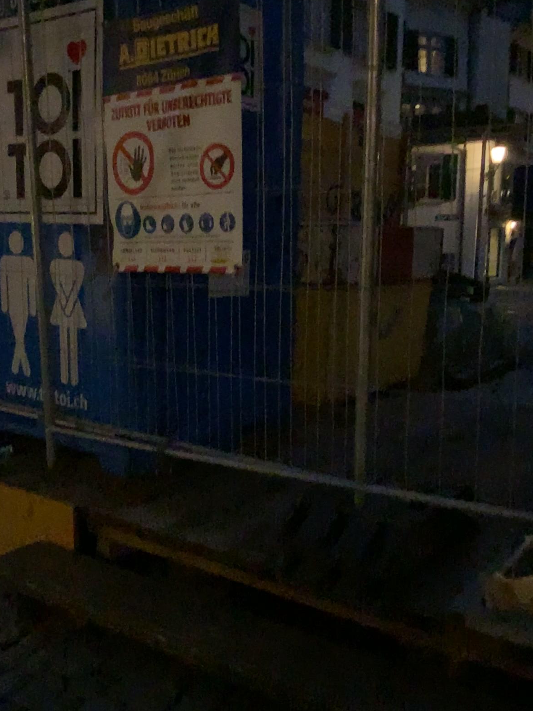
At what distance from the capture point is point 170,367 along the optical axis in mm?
2710

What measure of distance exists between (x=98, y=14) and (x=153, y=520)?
73.7 inches

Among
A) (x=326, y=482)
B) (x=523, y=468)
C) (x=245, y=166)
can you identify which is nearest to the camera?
(x=326, y=482)

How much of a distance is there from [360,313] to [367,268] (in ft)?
0.42

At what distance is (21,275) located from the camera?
10.3 feet

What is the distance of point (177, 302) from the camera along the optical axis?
107 inches

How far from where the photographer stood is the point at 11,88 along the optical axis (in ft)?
9.99

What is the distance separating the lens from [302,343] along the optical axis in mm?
2238

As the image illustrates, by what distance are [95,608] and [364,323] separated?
4.27 feet

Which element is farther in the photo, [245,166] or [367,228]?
[245,166]

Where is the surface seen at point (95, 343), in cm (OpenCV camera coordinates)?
(-69, -5, 290)

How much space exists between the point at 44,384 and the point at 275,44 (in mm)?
1804

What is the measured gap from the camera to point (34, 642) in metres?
2.63

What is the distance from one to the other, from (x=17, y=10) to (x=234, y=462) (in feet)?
6.85

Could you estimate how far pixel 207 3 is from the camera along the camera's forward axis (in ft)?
7.44

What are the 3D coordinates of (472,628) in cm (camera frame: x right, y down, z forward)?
(55, 73, 193)

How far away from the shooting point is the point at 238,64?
7.38 ft

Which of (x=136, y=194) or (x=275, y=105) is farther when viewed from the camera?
(x=275, y=105)

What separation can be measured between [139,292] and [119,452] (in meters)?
0.68

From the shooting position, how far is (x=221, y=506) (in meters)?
2.75

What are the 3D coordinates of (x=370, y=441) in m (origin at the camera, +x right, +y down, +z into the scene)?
(0.31, 0.26, 2.18)

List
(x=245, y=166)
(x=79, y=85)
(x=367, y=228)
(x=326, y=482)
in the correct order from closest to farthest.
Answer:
(x=367, y=228) → (x=326, y=482) → (x=79, y=85) → (x=245, y=166)
